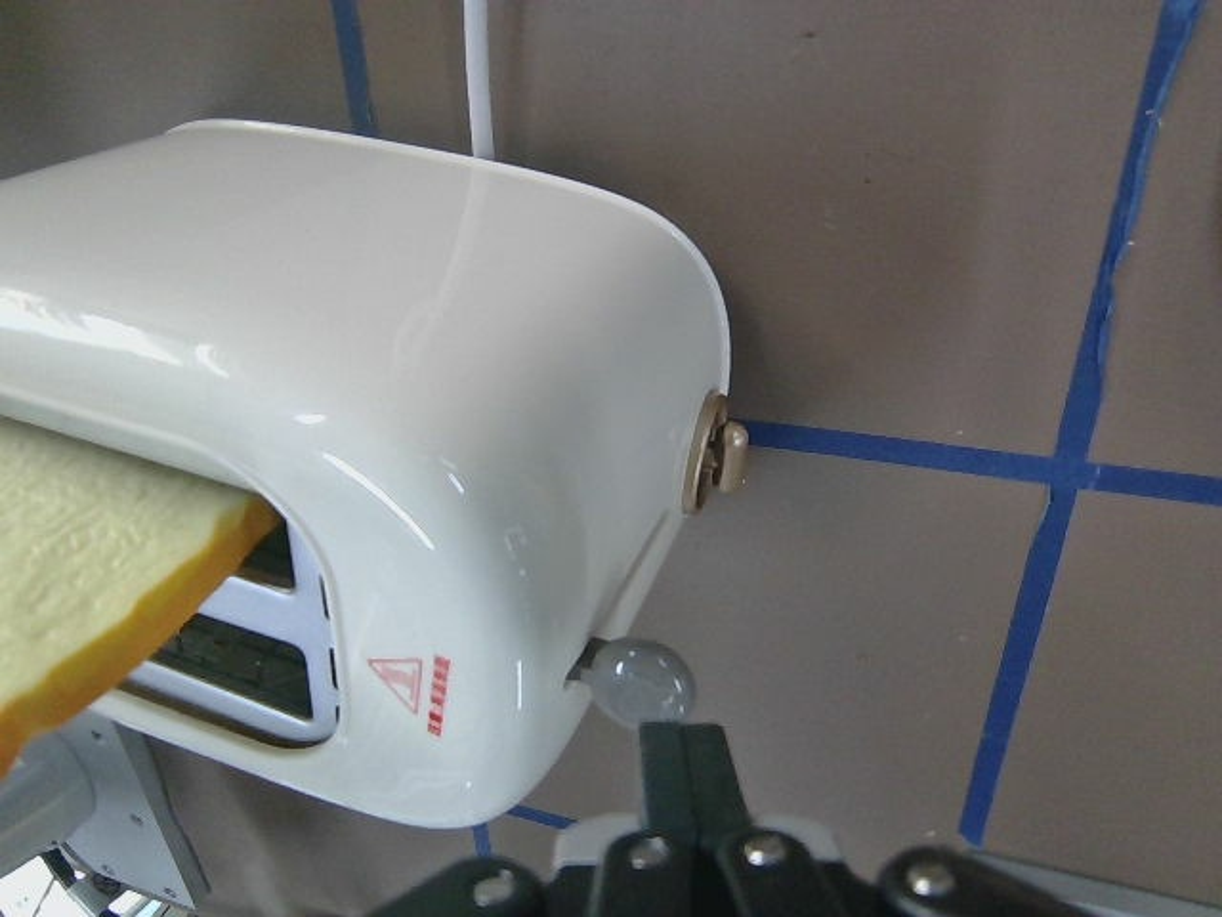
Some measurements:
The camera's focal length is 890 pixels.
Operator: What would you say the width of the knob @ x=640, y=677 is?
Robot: Roughly 2.6 centimetres.
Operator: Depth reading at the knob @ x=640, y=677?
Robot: Roughly 19.2 centimetres.
